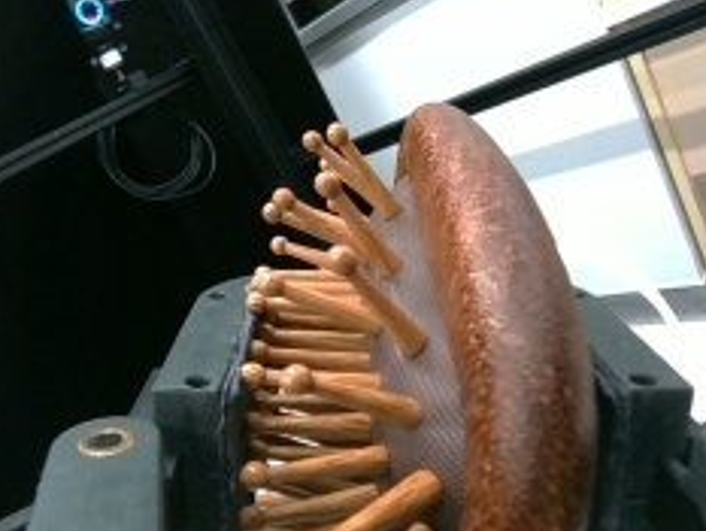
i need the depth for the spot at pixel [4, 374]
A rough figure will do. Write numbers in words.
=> One hundred twenty-five centimetres
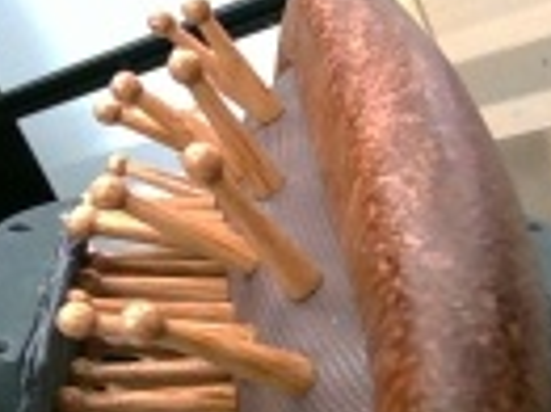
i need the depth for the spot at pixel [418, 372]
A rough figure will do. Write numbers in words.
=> Seven centimetres
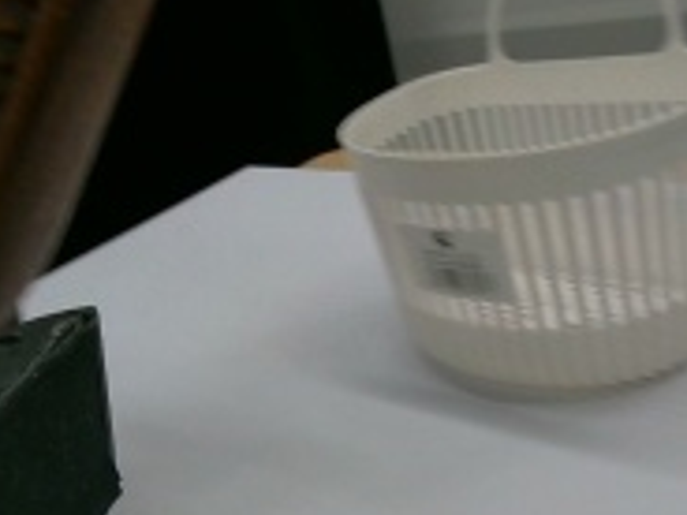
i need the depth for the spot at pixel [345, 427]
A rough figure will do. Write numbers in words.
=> Thirty-three centimetres
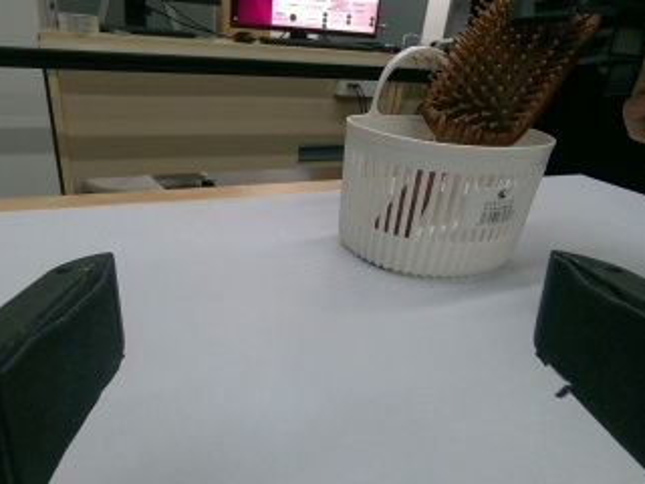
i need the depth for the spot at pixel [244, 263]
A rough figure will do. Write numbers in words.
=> Thirty-three centimetres
